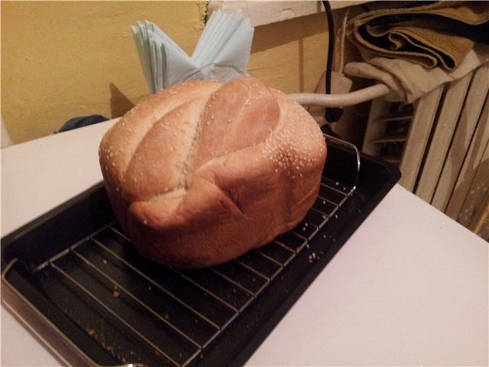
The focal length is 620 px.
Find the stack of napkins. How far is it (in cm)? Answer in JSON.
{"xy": [206, 55], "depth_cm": 78.8}
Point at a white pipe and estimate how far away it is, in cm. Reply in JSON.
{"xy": [341, 97], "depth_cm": 94.3}
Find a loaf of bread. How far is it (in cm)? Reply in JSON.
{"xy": [212, 170], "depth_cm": 60.4}
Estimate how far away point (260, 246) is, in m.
0.659
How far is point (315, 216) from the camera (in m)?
0.694
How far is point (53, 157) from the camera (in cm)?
74.1
